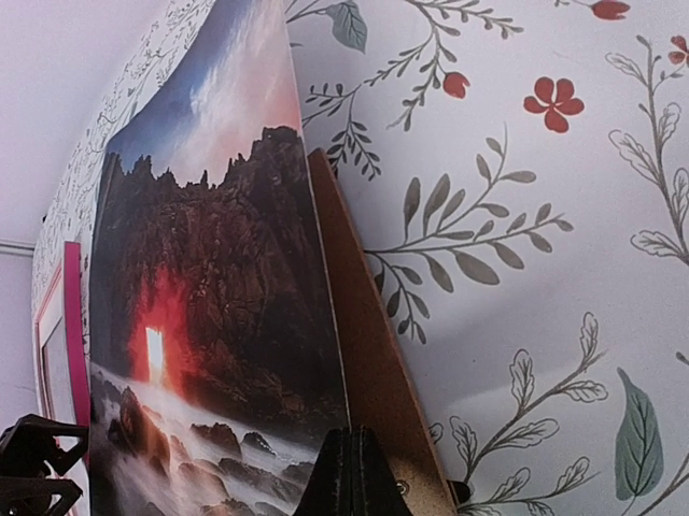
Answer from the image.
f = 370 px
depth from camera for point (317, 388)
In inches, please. 4.5 in from the camera.
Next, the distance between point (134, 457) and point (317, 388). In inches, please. It comes to 7.5 in.
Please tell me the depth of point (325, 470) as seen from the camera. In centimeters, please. 7.1 cm.
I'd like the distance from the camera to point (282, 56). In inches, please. That's 5.8 in.
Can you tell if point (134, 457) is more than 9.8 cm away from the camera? Yes
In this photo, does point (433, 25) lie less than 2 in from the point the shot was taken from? No
